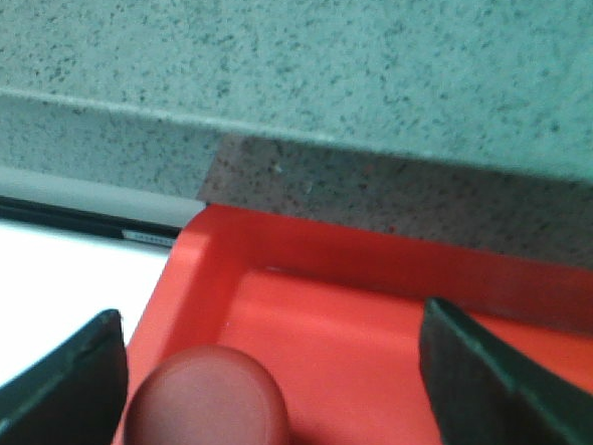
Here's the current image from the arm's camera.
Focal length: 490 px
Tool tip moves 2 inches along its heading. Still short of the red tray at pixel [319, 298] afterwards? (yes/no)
yes
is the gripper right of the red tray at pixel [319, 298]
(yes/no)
no
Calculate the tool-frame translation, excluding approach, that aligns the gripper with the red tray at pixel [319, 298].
right: 0.7 inches and down: 1.6 inches
